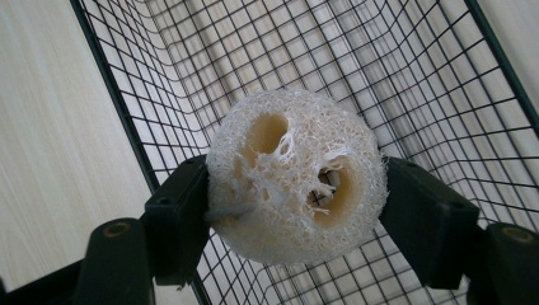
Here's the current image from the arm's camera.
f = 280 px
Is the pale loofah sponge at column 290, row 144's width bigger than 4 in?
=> no
